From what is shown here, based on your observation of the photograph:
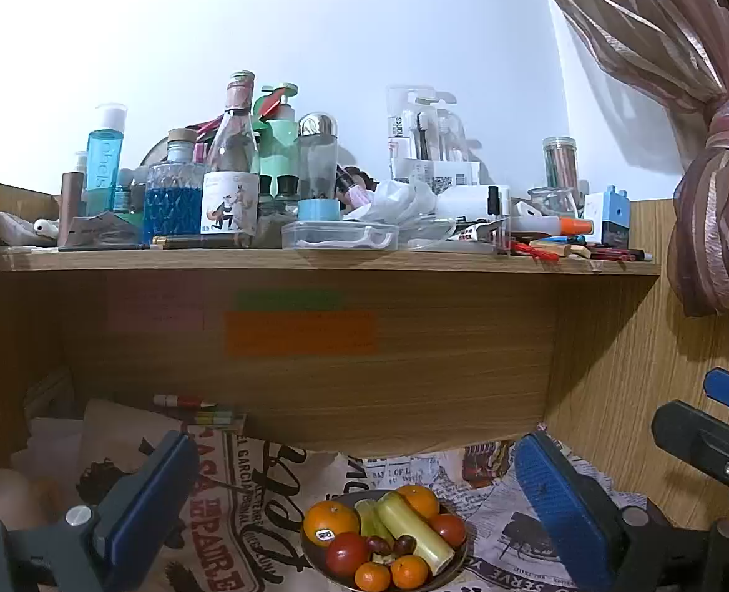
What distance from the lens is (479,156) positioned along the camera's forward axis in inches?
22.15

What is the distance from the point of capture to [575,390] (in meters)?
0.535

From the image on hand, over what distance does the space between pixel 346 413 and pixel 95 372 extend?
1.263ft

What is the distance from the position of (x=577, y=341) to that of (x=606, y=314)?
0.262ft

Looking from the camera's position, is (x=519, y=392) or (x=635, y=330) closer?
(x=635, y=330)

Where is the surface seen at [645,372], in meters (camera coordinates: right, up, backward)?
(0.368, -0.093, -0.395)

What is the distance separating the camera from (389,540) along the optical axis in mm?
350

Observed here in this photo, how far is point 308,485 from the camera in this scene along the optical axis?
1.548ft

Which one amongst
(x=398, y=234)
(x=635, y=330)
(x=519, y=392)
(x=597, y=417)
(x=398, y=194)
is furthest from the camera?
(x=519, y=392)

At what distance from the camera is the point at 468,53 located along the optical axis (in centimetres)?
54.0

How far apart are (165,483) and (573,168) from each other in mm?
607

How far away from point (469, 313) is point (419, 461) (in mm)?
248

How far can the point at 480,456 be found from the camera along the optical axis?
0.586 m

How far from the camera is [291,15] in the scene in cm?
47.6

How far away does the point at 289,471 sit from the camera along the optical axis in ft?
1.470

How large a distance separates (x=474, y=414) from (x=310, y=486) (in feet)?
0.946

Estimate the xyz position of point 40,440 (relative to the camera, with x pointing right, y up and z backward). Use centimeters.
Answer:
(-39.3, -16.6, -31.5)

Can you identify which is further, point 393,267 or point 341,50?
point 341,50

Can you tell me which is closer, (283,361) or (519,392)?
(283,361)

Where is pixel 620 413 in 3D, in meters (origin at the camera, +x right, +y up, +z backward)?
(0.360, -0.158, -0.432)

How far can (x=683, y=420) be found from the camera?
0.095 meters

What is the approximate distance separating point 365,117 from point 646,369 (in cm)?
52.3

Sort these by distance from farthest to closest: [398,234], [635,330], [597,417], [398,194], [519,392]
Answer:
[519,392] → [597,417] → [635,330] → [398,194] → [398,234]
